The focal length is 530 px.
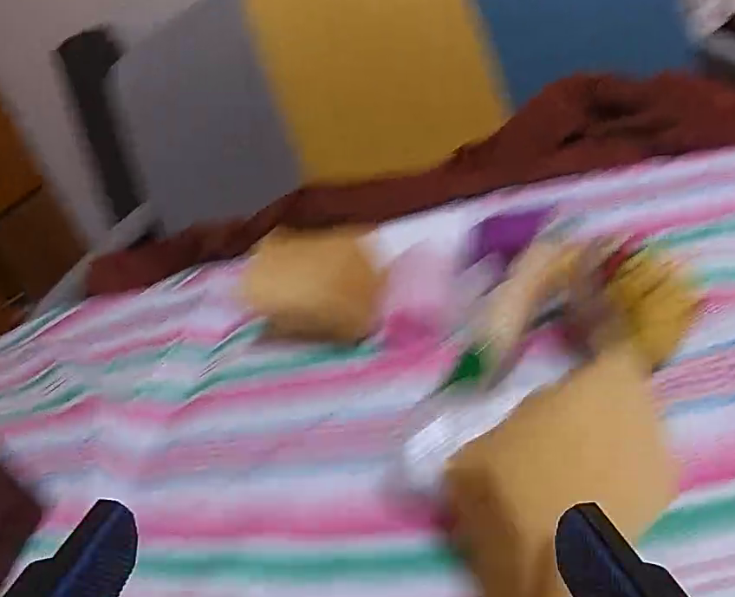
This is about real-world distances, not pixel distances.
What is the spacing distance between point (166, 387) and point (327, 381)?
0.135 metres

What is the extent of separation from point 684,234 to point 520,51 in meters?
0.643

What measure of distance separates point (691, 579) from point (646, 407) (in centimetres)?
5.9

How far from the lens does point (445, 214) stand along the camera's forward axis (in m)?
0.364

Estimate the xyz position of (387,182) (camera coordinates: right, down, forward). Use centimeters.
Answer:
(1.9, -10.4, 47.0)

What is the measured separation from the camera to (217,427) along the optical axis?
28.5cm

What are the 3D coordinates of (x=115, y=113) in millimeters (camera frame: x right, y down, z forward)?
(-580, -447, 1104)

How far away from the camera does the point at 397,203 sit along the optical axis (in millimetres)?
455

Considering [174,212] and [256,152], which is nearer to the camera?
[256,152]

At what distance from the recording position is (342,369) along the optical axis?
290 millimetres

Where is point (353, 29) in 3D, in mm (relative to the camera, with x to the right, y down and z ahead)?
(-20, -469, 848)

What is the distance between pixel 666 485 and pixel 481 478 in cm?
7.3

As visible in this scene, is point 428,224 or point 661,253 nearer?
point 661,253

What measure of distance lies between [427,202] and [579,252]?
9.12 inches

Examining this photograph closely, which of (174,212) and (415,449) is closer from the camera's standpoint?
(415,449)

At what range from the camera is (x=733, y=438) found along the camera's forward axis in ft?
0.540

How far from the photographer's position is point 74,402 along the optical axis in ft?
1.213

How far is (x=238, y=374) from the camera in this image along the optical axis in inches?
12.75

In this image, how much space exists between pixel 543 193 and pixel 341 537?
29.5 centimetres

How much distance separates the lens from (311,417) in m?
0.266

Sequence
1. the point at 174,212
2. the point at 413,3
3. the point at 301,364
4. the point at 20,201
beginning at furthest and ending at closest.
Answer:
1. the point at 20,201
2. the point at 174,212
3. the point at 413,3
4. the point at 301,364

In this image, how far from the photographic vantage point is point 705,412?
180 mm

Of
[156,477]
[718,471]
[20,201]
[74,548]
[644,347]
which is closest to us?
[74,548]
